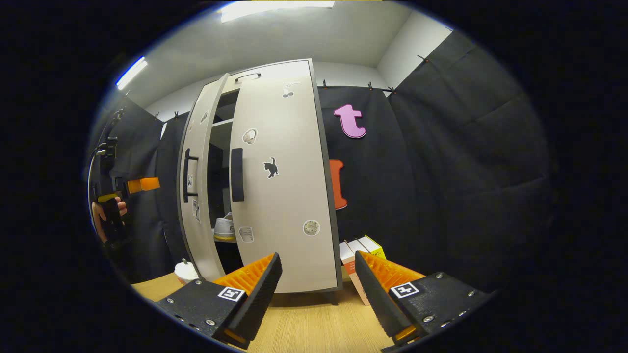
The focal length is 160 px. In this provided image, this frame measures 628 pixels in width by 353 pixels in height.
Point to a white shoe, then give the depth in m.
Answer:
[224, 228], 0.420 m

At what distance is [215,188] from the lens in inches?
25.43

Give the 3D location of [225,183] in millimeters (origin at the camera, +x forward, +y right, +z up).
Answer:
(711, -456, -16)

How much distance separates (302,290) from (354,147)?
33.70 inches

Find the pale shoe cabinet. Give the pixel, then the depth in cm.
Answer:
(299, 68), 49.8 cm

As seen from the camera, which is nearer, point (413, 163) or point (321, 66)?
point (413, 163)

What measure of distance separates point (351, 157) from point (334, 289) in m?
0.763

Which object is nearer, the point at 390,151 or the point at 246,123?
the point at 246,123

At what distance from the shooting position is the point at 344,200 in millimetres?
858

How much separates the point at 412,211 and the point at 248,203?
2.984 ft

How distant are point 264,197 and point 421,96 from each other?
108.8cm

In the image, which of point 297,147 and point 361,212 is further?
point 361,212

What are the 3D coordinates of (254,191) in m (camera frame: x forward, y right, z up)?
(0.417, -0.169, -0.037)

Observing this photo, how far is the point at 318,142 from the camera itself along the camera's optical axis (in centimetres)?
44.4

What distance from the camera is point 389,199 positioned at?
33.32 inches

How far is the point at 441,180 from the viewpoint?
0.653m

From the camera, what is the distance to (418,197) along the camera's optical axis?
817mm

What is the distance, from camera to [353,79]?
1532 mm

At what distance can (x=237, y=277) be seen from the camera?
89 mm
